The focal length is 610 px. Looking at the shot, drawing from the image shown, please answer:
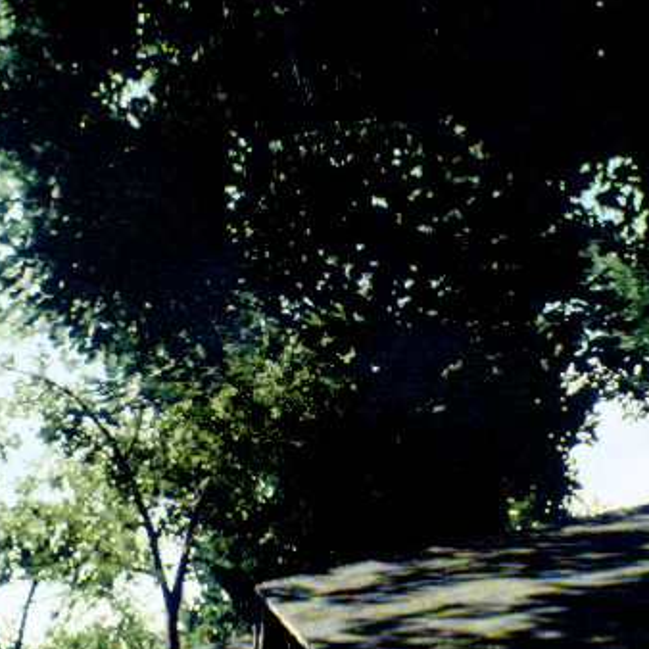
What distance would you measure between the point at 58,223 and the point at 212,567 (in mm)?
42690

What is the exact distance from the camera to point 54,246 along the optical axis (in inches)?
234

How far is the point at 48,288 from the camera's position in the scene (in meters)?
6.18

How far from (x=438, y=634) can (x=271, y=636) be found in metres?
5.48

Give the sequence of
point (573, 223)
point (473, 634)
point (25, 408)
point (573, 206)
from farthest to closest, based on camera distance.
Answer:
point (25, 408) → point (573, 206) → point (573, 223) → point (473, 634)

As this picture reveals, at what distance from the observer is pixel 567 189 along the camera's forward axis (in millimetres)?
6721

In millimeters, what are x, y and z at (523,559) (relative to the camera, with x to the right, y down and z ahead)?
(2627, 3129, 8172)

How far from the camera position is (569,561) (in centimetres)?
766

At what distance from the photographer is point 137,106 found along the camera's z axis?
436 inches

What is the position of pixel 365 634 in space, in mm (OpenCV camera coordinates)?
(388, 3016, 5934)

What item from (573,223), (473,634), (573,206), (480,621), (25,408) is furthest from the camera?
(25,408)

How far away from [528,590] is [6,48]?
8959mm

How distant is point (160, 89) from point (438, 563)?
26.3 ft

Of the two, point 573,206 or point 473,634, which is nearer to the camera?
point 473,634

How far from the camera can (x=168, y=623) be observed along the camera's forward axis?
26473mm

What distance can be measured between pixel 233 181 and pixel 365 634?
8094mm

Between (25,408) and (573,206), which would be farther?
(25,408)

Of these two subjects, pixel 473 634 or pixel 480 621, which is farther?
pixel 480 621

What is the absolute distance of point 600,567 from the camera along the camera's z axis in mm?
7140

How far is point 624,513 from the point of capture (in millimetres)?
10543

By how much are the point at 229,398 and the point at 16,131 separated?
2002 centimetres

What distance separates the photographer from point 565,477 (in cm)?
4484

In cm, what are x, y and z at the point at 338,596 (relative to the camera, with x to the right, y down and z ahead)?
(16, 343, 772)
